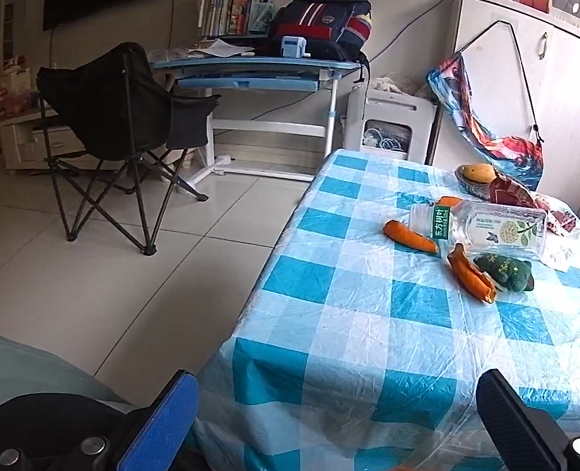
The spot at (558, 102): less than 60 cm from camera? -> No
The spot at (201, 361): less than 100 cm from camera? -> Yes
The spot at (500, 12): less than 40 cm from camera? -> No
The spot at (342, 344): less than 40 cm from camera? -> Yes
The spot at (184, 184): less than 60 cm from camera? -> No
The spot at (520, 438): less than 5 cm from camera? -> No
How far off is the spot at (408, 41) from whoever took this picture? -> 131 cm
